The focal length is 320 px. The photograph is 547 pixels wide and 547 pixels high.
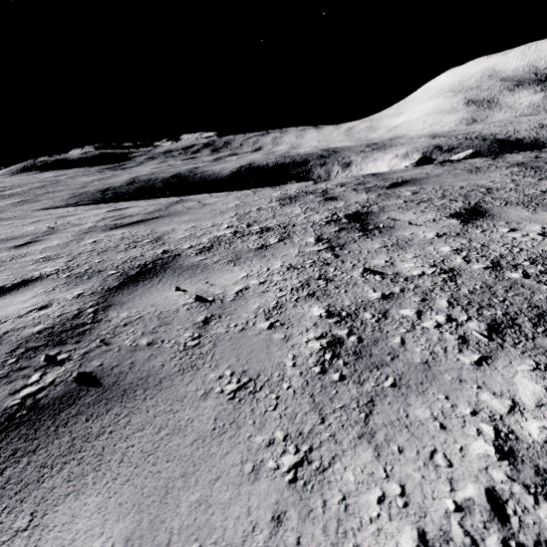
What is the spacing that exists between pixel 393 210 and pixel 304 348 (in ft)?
8.87

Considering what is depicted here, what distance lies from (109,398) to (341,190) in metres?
4.84

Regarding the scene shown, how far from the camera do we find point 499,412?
0.93 metres

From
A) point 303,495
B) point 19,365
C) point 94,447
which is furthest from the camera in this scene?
point 19,365

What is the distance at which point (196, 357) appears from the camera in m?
1.35

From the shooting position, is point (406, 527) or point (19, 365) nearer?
point (406, 527)

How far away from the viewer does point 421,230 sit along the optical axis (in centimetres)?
274

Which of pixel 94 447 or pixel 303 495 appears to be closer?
pixel 303 495

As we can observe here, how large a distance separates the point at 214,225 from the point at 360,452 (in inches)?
131

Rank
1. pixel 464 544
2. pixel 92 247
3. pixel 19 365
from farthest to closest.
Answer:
pixel 92 247 > pixel 19 365 > pixel 464 544

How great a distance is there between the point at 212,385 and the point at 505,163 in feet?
23.8

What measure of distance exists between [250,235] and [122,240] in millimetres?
1563

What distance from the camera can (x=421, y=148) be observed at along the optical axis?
249 feet

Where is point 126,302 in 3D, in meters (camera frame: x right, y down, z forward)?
(-0.93, 0.19, 1.99)

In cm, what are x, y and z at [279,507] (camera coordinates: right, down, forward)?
(1, 57, 74)

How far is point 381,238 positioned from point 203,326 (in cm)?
172

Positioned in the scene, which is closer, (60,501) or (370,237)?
(60,501)

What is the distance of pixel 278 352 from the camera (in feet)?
4.35

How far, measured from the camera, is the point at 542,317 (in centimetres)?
136

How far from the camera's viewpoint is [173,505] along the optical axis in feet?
2.51

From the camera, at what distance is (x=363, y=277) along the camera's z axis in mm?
1957

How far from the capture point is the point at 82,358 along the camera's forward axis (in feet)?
4.73

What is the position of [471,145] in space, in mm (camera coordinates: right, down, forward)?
(43586, -27871, 72395)
